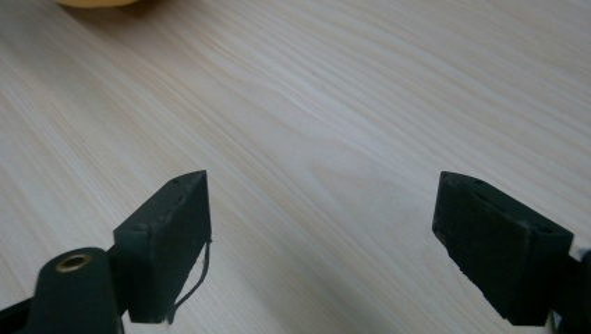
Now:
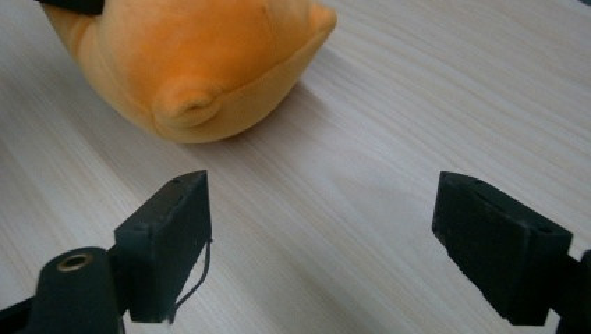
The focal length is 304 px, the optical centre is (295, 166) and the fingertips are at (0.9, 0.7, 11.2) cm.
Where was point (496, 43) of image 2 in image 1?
[478, 30]
